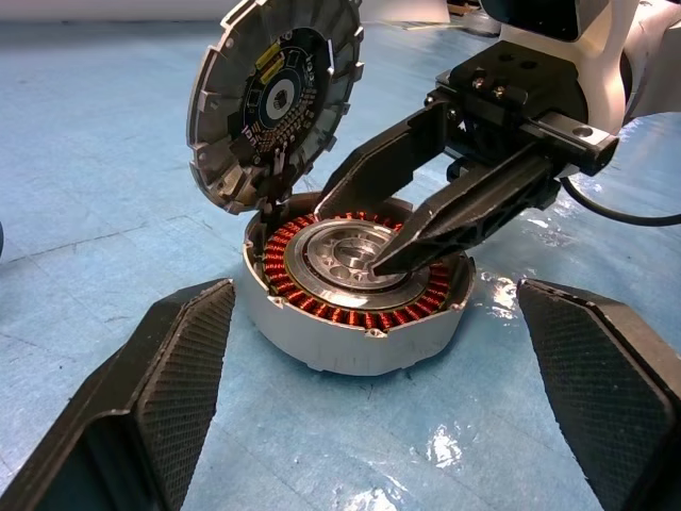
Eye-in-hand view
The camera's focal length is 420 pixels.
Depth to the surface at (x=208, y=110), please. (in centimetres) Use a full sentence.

The camera sees the surface at (x=208, y=110) at a depth of 12.3 centimetres.

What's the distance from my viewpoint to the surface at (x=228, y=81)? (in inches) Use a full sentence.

The estimated depth of the surface at (x=228, y=81) from the camera is 4.9 inches.

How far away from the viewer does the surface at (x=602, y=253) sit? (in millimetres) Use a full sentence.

Measured from the camera, the surface at (x=602, y=253) is 263 millimetres away.

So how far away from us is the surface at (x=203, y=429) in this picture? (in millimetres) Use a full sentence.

The depth of the surface at (x=203, y=429) is 84 millimetres.

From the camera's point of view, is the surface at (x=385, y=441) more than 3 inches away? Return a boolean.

true

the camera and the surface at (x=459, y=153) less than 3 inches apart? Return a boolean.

false

